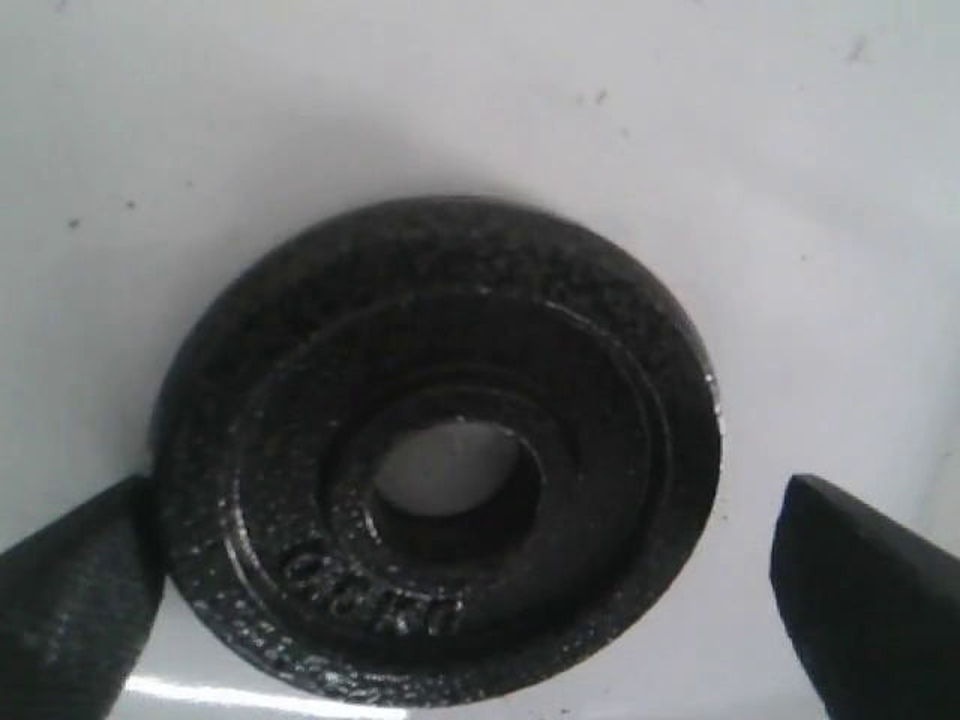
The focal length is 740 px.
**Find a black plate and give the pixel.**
(495,332)

